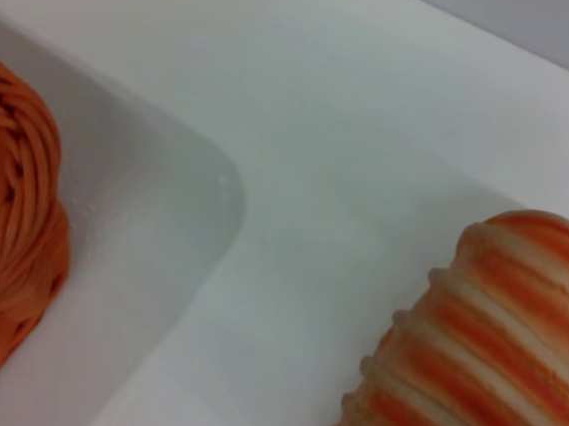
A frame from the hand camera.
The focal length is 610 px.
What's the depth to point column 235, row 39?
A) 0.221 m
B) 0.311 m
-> B) 0.311 m
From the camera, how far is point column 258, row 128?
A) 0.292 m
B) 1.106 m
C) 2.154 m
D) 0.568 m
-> A) 0.292 m
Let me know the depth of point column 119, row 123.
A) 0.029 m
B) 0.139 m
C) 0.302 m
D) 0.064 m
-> C) 0.302 m
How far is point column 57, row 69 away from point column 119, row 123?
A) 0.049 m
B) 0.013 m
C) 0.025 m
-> A) 0.049 m
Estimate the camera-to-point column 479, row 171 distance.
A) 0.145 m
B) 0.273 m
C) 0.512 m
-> B) 0.273 m
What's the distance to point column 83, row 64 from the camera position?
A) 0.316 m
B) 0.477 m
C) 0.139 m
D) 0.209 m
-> A) 0.316 m
